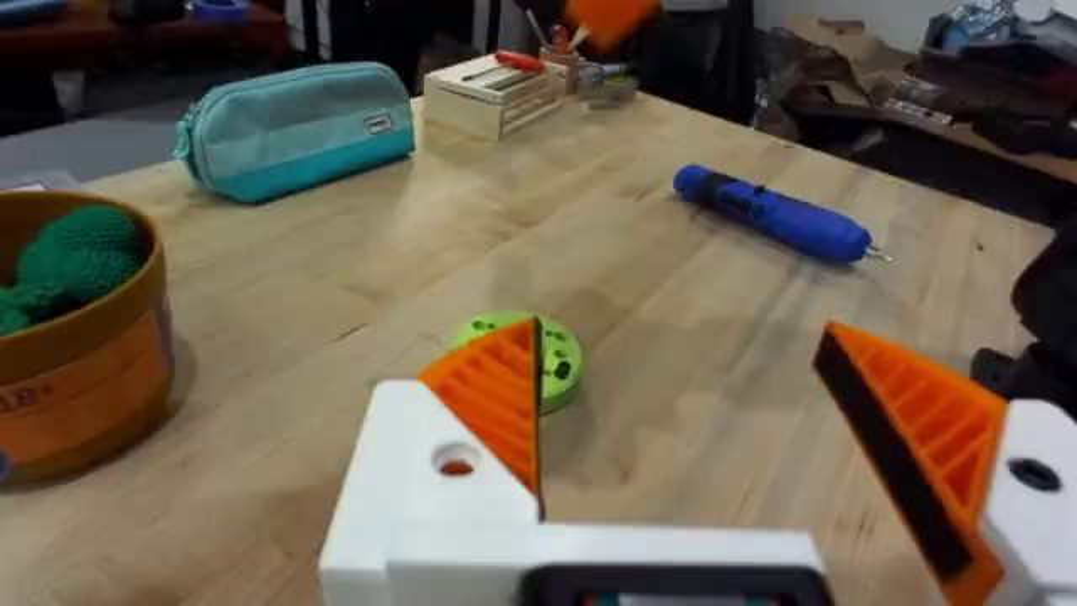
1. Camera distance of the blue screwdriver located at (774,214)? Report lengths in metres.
0.62 m
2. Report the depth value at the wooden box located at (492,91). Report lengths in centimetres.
74 cm
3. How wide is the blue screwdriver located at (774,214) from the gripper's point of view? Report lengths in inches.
2 in
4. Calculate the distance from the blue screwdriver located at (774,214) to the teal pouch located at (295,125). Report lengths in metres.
0.47 m
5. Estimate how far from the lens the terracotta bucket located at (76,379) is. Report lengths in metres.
0.26 m
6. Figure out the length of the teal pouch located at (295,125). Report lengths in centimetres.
23 cm
